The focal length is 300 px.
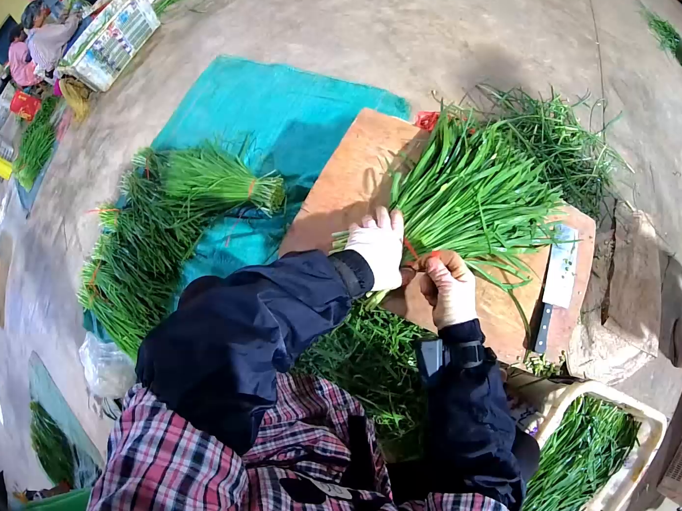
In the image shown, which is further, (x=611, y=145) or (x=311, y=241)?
(x=611, y=145)

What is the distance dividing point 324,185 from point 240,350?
41.3 cm

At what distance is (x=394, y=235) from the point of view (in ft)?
1.480

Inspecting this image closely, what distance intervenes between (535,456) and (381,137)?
66.9cm

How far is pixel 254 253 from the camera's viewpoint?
85.9cm

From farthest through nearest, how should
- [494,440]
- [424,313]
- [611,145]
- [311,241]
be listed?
[611,145], [311,241], [424,313], [494,440]

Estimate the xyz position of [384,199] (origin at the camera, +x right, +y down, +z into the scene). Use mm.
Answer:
(81, -104, 550)

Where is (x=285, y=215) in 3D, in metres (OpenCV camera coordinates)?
(-0.162, -0.113, 0.859)

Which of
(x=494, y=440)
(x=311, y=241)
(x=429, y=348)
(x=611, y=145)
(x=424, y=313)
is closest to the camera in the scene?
(x=494, y=440)

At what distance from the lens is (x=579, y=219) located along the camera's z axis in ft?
1.650

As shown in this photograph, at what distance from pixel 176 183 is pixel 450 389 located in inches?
36.96

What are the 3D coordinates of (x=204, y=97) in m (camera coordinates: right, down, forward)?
(-0.568, -0.616, 1.001)

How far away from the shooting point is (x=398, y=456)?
2.269 ft

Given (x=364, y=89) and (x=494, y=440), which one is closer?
(x=494, y=440)

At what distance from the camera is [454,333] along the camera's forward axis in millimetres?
369

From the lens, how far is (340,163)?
0.572 m

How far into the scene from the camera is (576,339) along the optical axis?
685mm

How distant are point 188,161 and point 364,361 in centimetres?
80.2

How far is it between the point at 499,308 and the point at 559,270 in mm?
159

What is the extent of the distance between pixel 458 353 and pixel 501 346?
7.75 inches

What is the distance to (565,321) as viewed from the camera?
46.7 cm

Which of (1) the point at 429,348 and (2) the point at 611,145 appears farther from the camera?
(2) the point at 611,145

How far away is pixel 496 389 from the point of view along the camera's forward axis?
318 millimetres
